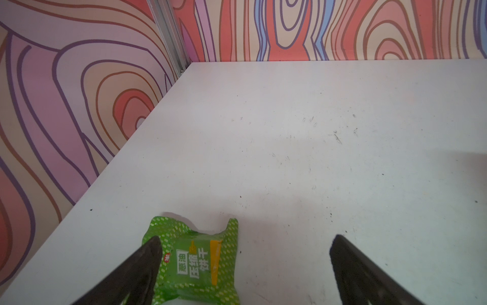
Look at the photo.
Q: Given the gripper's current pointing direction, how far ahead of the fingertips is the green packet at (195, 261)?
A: Estimated 1.0 in.
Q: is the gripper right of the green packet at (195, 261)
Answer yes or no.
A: Yes.
